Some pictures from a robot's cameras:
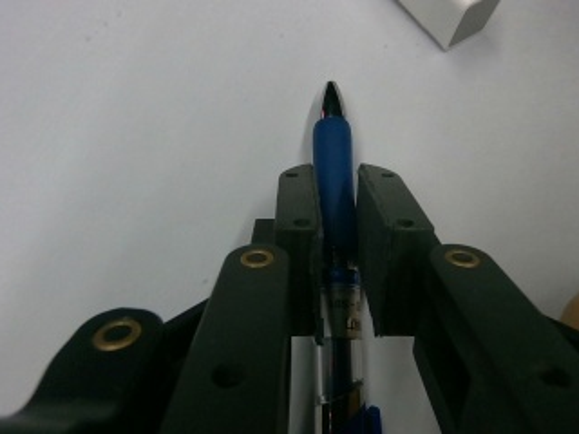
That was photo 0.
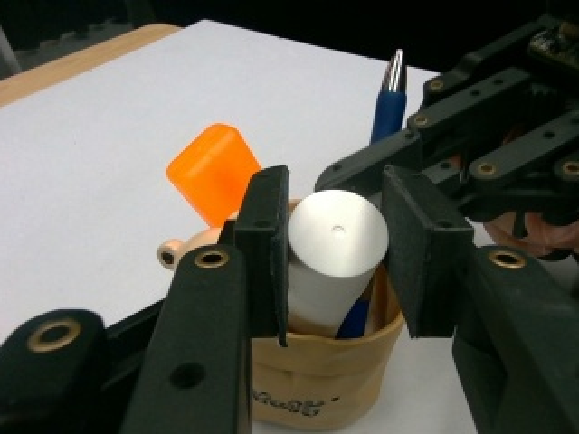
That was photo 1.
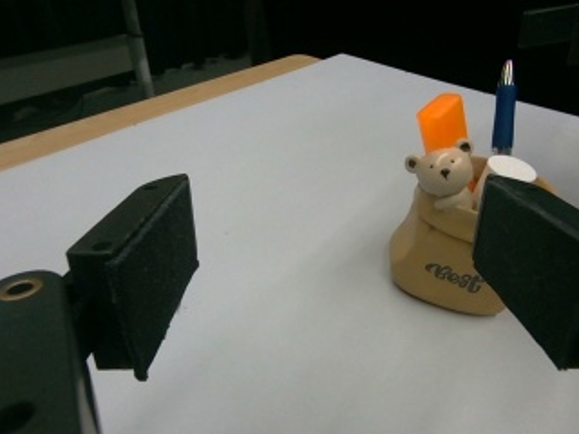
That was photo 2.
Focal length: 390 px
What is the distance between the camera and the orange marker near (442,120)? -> 20.6 centimetres.
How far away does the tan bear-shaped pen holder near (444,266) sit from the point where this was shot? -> 22.5 centimetres.
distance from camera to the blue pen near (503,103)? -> 23.4 centimetres.
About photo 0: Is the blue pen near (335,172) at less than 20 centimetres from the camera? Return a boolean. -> True
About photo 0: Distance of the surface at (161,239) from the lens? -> 11.0 centimetres.
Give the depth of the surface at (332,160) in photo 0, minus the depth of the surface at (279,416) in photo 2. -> -9.3 centimetres.
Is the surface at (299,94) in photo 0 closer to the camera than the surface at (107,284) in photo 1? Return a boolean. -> True
